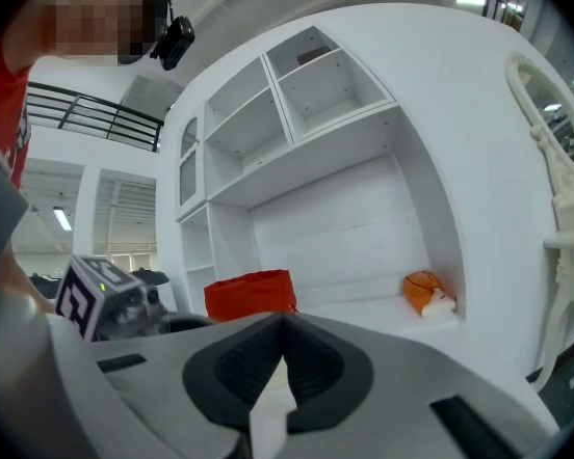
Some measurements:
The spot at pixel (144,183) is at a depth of 1.66 metres.
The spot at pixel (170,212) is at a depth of 1.31 metres.
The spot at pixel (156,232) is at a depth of 1.53 metres.
